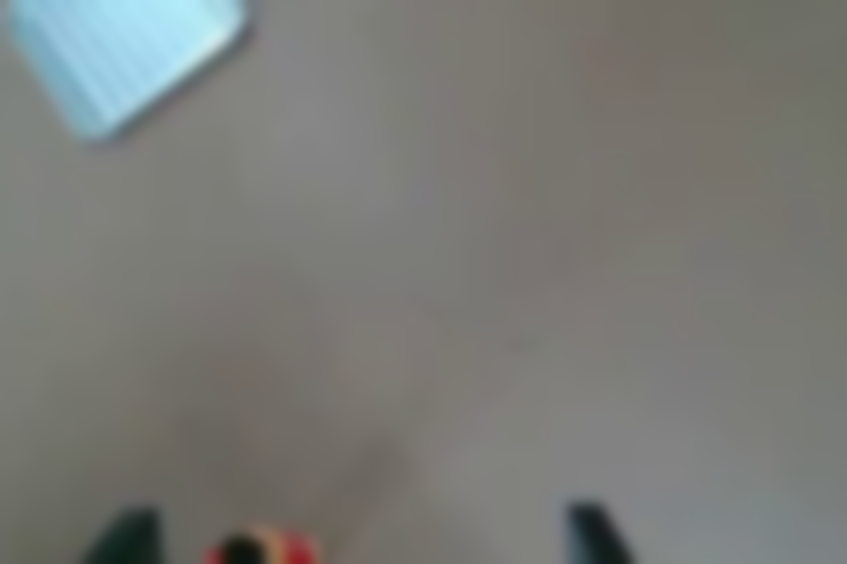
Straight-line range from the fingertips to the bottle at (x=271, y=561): 10.5 inches.
